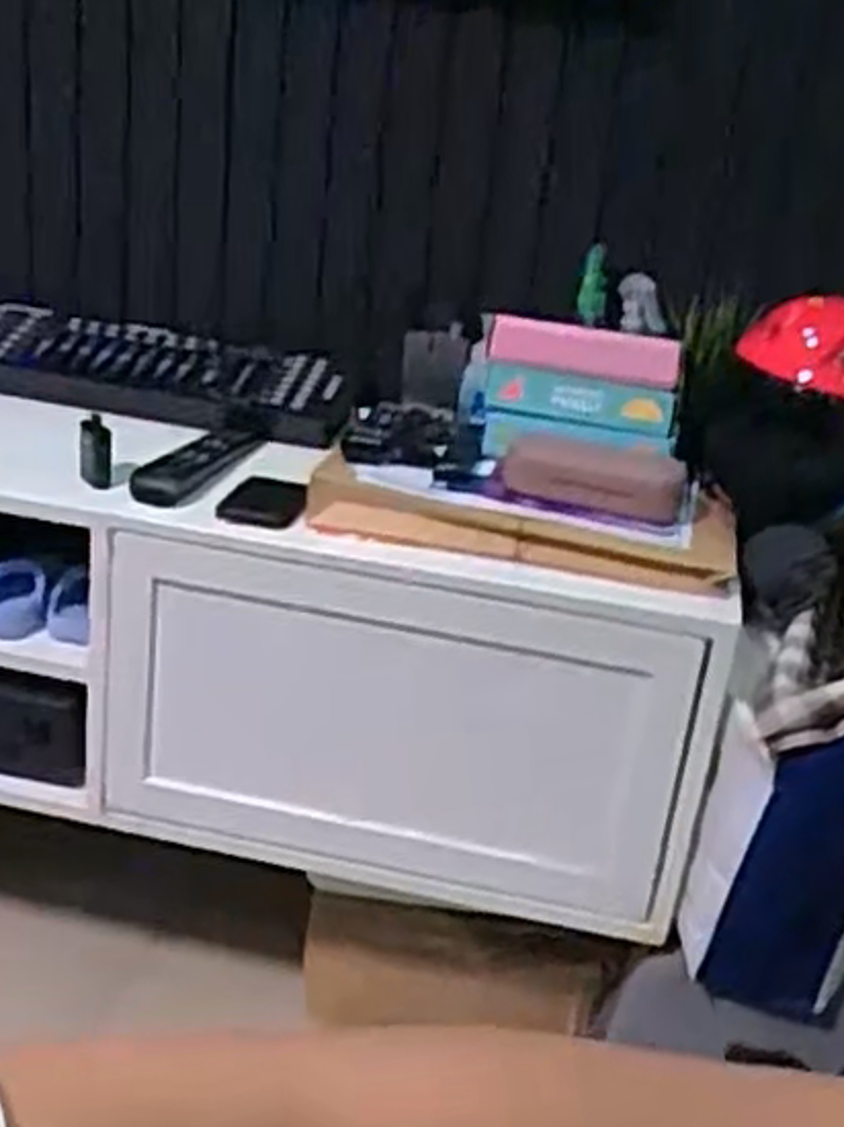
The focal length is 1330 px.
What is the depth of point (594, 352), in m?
1.268
